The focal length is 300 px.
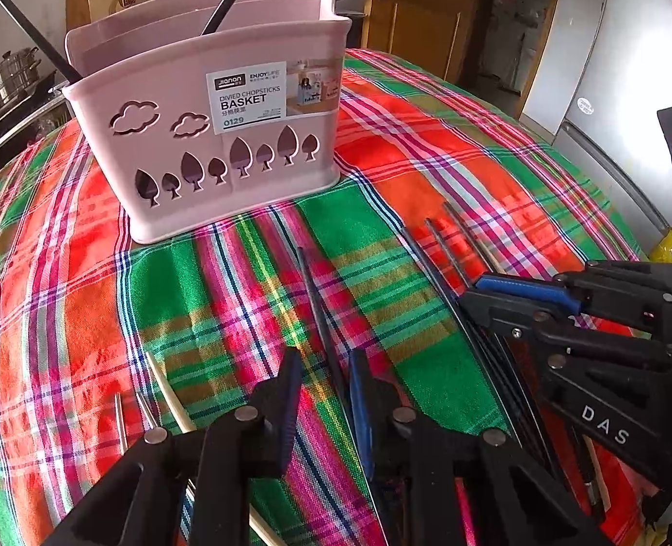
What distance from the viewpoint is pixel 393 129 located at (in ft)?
0.804

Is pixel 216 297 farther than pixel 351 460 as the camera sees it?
Yes

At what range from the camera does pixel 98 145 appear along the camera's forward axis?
0.102m

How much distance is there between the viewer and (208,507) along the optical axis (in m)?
0.044

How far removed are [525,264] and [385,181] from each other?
0.365ft

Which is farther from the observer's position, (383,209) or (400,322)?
(383,209)

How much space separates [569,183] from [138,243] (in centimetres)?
39.1

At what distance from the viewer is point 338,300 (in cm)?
14.5

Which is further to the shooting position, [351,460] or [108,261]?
[108,261]

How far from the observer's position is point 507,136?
0.274m

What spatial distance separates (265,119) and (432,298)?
129mm

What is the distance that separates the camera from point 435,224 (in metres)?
0.179

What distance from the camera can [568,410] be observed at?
0.218 ft

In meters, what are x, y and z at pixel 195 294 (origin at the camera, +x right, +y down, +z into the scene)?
(-0.071, 0.010, 0.139)

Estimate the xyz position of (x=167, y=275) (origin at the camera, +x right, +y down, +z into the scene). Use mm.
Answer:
(-91, 1, 143)

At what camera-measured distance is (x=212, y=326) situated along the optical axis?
0.431 ft

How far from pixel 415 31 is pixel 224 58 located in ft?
4.967

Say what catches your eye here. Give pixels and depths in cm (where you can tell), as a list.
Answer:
- pale chopstick [168, 393]: 10.9 cm
- steel pot [16, 77]
- plaid tablecloth [64, 281]
- pink chopstick basket [161, 87]: 9.8 cm
